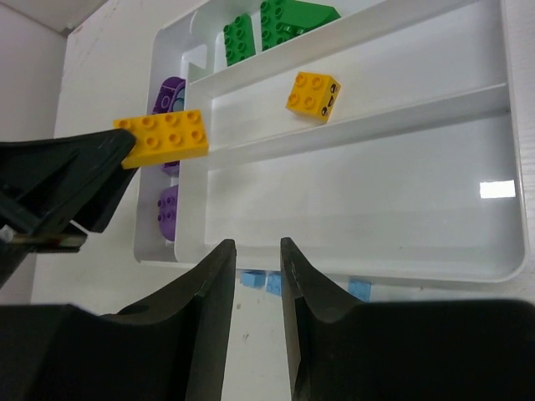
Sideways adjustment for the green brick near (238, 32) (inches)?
0.9 in left, more or less.
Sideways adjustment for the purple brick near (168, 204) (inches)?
3.9 in left, more or less.
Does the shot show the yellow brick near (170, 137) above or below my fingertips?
The yellow brick near (170, 137) appears above the fingertips in the shot.
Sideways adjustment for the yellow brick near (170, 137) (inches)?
2.5 in left, more or less.
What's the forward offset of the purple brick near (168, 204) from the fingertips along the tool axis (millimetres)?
Something like 142 mm.
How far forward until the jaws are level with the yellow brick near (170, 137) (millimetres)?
Still 106 mm.
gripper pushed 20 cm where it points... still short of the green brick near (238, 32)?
Yes.
